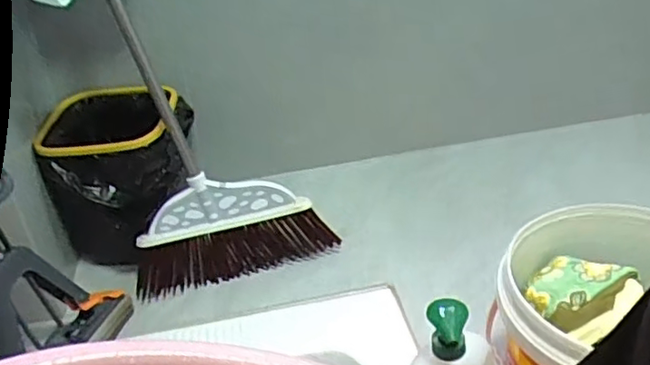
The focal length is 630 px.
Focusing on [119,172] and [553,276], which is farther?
[119,172]

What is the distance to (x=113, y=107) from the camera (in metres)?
1.19

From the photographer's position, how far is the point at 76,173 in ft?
3.42

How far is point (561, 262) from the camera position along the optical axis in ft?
2.49

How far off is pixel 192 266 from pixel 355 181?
0.41m

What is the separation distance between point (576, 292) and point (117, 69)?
851 mm

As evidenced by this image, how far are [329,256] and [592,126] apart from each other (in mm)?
716

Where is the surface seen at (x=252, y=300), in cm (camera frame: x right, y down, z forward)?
(-12.3, 20.3, 107.0)

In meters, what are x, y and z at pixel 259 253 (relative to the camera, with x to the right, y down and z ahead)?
(-0.121, 0.131, 1.149)

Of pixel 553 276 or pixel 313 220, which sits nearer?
pixel 553 276

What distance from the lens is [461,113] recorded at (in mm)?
1515

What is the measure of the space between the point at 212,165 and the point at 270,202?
0.34 metres

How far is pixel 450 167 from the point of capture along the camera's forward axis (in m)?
1.41

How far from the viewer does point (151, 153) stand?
3.514 feet

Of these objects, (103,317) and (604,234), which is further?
(103,317)

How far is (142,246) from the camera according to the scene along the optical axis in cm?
108.7

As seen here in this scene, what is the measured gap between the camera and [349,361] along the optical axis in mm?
971

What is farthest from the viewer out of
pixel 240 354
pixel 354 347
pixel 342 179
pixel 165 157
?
pixel 342 179

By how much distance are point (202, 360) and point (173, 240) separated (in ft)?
1.93

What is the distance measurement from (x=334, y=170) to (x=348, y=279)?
1.023 feet

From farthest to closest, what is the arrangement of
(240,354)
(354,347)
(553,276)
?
(354,347), (553,276), (240,354)

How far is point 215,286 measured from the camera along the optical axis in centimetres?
111.2

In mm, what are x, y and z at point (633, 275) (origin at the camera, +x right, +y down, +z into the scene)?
(345, 104, 701)
